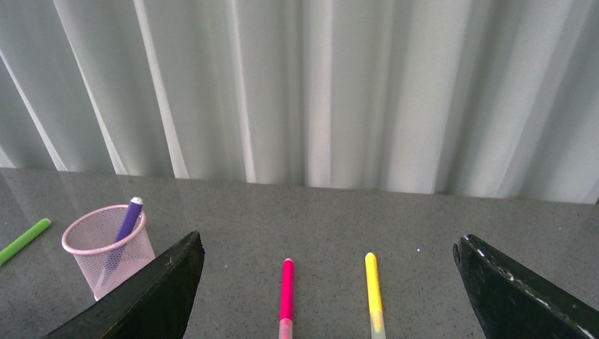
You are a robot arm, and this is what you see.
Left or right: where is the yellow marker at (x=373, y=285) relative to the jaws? Right.
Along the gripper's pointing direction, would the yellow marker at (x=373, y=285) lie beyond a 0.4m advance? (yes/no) No.
